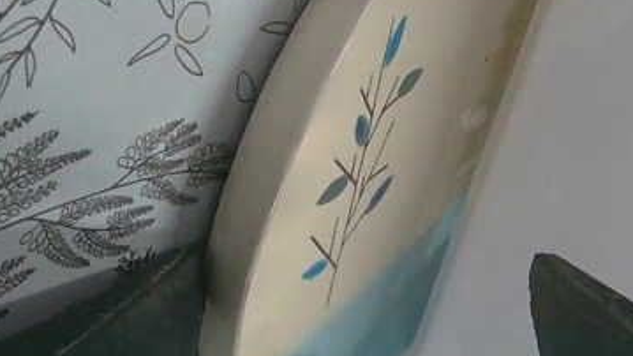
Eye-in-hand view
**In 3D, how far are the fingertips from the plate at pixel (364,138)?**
0.043 m

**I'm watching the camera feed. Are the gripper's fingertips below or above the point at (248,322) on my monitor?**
above

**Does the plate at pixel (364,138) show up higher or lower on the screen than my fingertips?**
higher

